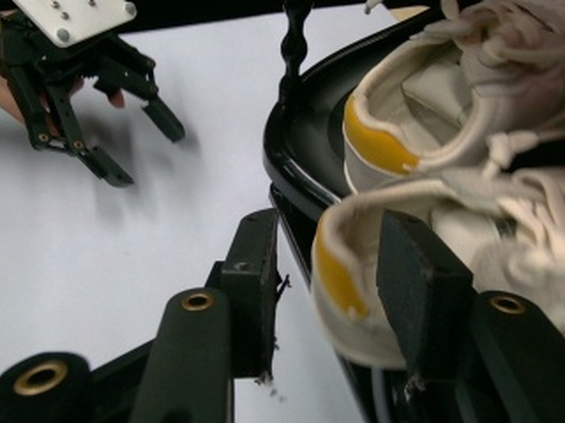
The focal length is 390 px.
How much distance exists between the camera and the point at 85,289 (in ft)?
0.962

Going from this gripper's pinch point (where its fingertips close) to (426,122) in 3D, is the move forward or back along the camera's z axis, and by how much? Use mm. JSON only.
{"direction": "forward", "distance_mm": 82}

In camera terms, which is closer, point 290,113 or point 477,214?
point 477,214

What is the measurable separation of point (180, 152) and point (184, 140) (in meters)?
0.016

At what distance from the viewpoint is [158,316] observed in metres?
0.284

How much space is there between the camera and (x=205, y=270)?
0.306 meters

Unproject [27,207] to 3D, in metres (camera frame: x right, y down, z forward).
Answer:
(-0.218, -0.004, 0.331)

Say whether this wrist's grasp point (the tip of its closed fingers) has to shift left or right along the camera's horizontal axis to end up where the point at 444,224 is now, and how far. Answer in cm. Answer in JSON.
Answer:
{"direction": "right", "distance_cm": 4.3}

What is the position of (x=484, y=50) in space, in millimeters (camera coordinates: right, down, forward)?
(81, -65, 151)

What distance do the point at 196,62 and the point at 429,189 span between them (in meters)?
0.397

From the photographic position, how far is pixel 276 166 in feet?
0.762

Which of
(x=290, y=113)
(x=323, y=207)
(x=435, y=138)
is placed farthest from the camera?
(x=290, y=113)

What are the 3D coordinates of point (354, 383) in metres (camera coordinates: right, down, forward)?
(0.048, 0.114, 0.253)

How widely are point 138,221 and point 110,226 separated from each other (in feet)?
0.075

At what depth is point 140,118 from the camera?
39.5cm

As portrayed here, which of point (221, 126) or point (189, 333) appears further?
point (221, 126)

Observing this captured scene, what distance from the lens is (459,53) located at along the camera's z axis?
0.575 feet

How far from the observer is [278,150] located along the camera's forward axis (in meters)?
0.237

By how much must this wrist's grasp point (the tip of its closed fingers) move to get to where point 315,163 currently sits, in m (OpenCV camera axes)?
(0.009, -0.036, 0.124)

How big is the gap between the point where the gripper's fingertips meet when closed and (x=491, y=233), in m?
0.053

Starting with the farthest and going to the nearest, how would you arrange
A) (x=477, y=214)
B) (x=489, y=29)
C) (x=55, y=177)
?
(x=55, y=177) > (x=489, y=29) > (x=477, y=214)

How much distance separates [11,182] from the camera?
343mm

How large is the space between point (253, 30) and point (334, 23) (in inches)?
4.25

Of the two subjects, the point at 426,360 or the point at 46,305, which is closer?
the point at 426,360

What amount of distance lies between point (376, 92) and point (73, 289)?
10.18 inches

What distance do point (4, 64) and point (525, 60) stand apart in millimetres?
311

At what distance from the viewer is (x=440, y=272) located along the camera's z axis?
7.1cm
